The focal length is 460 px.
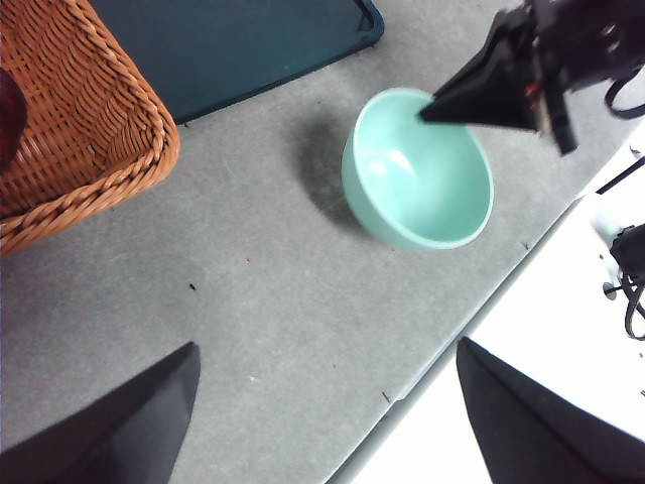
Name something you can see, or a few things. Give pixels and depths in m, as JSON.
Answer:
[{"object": "tray", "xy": [253, 41], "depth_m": 0.389}, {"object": "bowl", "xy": [418, 171], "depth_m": 0.388}]

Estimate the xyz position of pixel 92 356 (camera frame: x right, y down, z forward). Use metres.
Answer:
(-0.138, 0.066, 0.267)

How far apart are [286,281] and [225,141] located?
118 mm

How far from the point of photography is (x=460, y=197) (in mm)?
364

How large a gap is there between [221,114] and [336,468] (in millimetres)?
270

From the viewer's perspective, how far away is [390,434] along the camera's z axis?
1.070 ft

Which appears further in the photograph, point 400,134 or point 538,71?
point 400,134

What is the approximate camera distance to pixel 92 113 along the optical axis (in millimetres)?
286

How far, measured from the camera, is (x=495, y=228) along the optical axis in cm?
44.2

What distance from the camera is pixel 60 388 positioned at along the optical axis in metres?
0.26

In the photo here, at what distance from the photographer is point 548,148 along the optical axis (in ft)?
1.71

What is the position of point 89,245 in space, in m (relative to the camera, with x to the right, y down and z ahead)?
(-0.150, 0.002, 0.286)

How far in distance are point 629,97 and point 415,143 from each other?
0.45m

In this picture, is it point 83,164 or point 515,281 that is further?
point 515,281

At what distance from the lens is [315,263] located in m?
0.35

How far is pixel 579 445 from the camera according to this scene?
0.07 m

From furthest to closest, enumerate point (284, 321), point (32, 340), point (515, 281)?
point (515, 281), point (284, 321), point (32, 340)

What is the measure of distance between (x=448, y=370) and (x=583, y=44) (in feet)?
0.80
